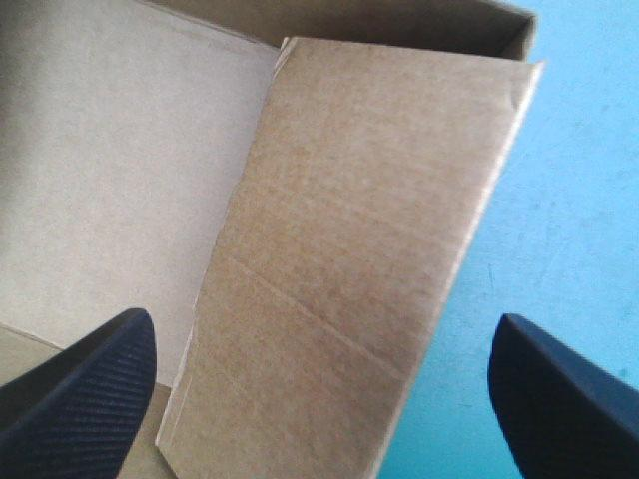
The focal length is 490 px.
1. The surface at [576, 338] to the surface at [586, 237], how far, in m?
0.049 m.
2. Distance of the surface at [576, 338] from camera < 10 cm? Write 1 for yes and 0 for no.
0
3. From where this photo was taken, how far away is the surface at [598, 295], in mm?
232 mm.
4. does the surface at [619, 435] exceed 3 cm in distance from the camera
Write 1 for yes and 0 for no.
1
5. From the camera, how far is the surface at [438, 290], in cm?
12.7 cm.
